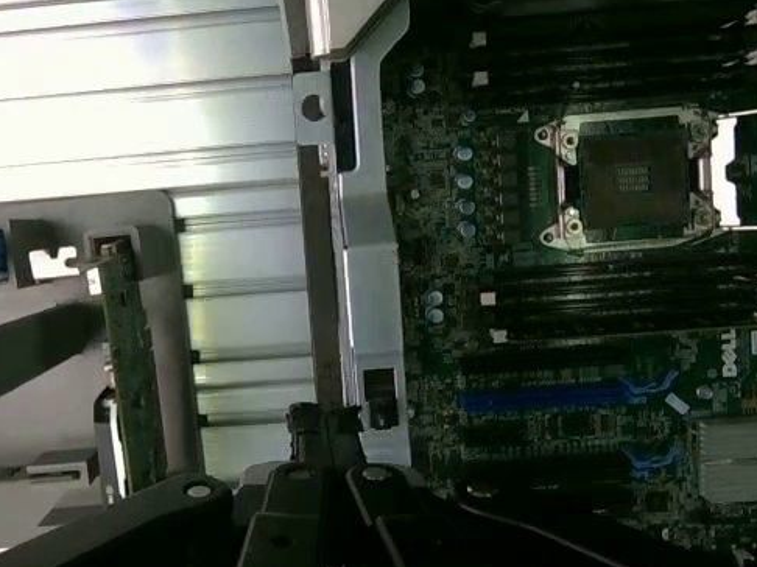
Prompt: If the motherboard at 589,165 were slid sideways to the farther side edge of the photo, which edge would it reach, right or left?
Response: left

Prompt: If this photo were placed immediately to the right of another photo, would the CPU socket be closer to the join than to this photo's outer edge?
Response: no

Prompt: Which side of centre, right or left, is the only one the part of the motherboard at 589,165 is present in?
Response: right

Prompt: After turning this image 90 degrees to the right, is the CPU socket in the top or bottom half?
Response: bottom

